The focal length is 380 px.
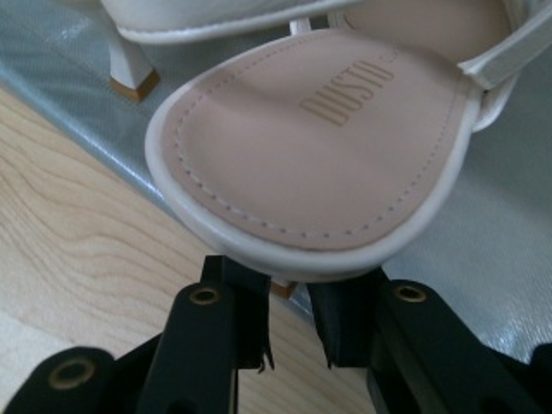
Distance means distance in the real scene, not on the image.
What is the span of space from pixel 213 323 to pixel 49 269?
10.0cm

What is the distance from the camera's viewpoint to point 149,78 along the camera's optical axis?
0.153 m

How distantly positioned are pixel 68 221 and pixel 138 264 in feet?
0.110

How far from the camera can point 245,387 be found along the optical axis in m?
0.125

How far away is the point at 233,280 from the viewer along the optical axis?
7.8 centimetres

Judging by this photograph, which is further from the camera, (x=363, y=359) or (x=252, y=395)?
(x=252, y=395)

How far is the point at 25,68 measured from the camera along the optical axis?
15.5 cm

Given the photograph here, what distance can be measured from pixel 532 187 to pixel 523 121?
30mm

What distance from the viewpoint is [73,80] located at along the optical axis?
0.156 m

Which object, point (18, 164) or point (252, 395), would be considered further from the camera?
point (18, 164)

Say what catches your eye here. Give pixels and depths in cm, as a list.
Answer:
- grey shelf [544,214]: 15.1 cm

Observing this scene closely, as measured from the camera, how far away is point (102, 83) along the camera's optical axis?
0.517 feet

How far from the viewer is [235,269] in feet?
0.258

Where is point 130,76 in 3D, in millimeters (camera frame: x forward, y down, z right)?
(145, -52, -58)

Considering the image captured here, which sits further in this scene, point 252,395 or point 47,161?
point 47,161

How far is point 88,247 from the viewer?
13.7cm

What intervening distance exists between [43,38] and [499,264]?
21.2cm

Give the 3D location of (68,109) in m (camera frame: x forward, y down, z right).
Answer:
(0.150, -0.041, -0.087)
